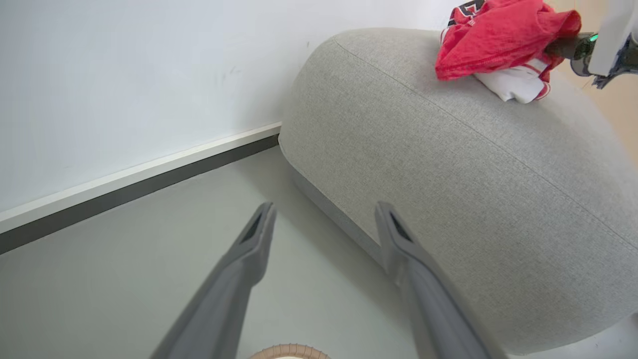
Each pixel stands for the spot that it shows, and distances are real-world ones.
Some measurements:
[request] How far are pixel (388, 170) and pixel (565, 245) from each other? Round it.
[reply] approx. 0.21 m
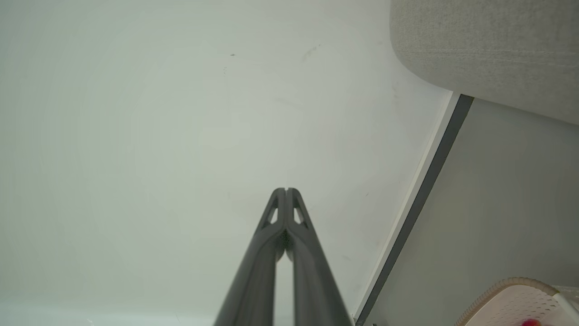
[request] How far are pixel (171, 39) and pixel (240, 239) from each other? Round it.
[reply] approx. 0.56 m
